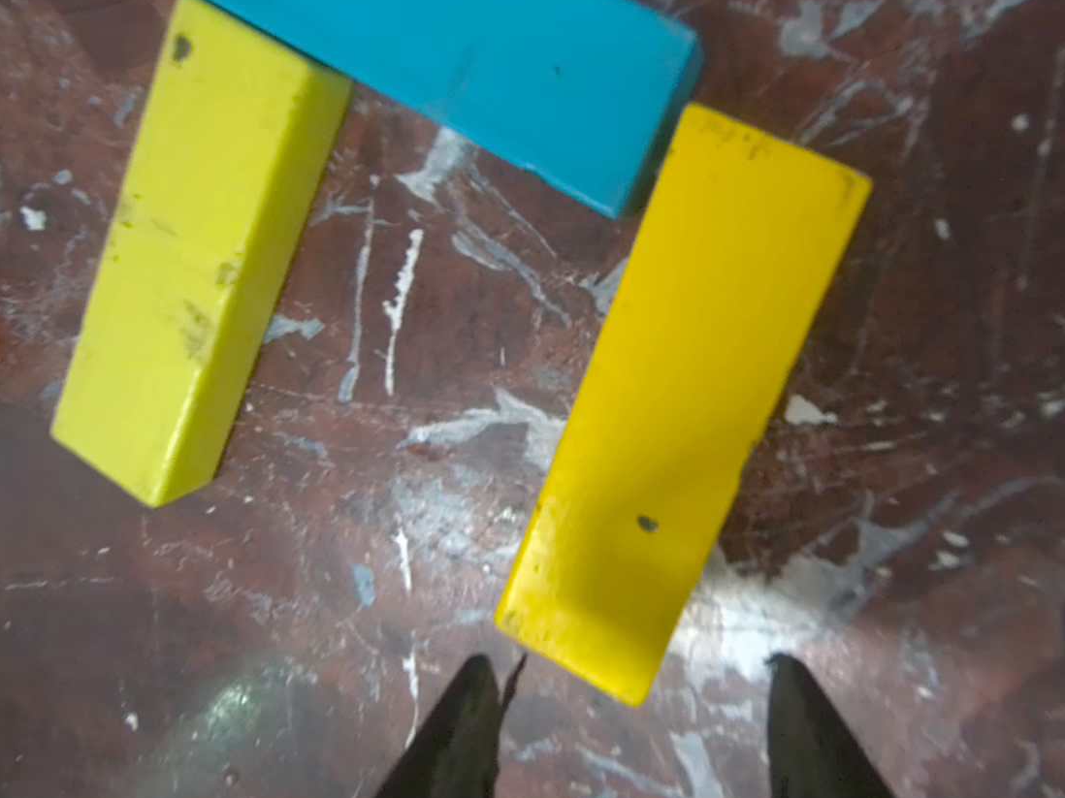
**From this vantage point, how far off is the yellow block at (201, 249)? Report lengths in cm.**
12.2 cm

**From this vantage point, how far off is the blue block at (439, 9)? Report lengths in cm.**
10.6 cm

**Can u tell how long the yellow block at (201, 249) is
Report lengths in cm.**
8.8 cm

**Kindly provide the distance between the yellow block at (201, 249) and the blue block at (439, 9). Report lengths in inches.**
2.4 in

